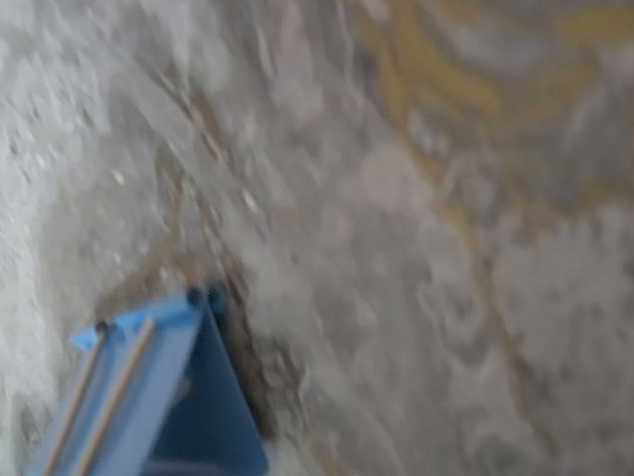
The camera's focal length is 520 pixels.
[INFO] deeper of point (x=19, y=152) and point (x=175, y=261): Point (x=19, y=152).
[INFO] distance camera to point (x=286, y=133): 7.3 centimeters.
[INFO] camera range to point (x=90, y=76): 10.1 centimeters.
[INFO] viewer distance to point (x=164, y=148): 9.1 centimeters.
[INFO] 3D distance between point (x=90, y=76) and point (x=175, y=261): 3.7 centimeters.
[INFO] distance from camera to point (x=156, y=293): 10.3 centimeters.
